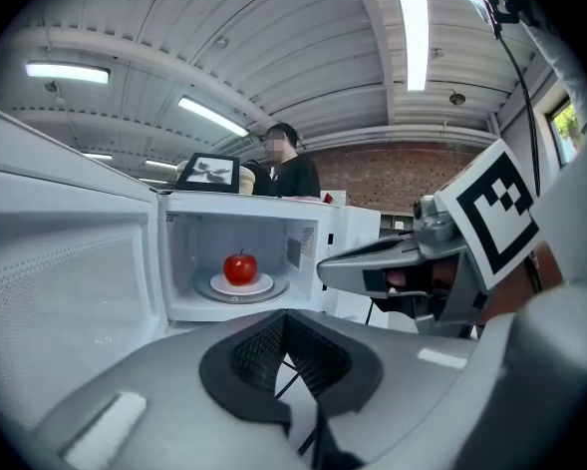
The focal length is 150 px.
Taking depth into account, what's the distance between the red apple at [241, 267] and the small white plate at [217, 283]? Reply in plain English. Answer: approx 6.9 centimeters
Taking depth into account, what's the distance between the spot at [184, 249] and the spot at [170, 149]? Reply in plain English. Answer: approx 429.2 centimeters
Taking depth into account, what's the distance between the spot at [168, 311] and the spot at [170, 118]? Reply in plain English. Answer: approx 343.3 centimeters
Taking depth into account, what's the distance between the spot at [283, 207] and the spot at [184, 246]? Reply in plain English. Answer: approx 27.6 centimeters
Pick the farther one: the red apple at [241, 267] or the spot at [322, 100]. Reply in plain English. Answer: The farther one is the spot at [322, 100].
For this image, determine the depth of the small white plate at [217, 283]. Reply in plain English. Answer: Somewhere near 30.7 centimeters.
Let me know the depth of the spot at [168, 311]. Reply in plain English. Answer: Close to 20.4 centimeters.
Looking at this photo, what's the depth of the spot at [170, 118]? Reply in plain English. Answer: 183.2 centimeters or so.
